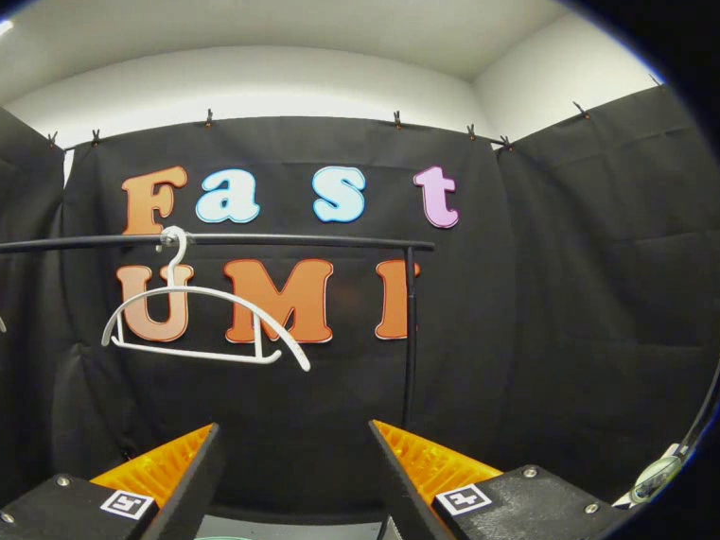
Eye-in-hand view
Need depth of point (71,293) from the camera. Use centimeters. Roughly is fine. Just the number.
78
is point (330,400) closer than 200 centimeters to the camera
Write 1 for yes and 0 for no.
1
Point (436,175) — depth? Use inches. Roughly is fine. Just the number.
49
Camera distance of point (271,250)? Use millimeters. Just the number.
1020
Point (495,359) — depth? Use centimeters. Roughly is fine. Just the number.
122
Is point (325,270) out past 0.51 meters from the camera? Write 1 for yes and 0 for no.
1
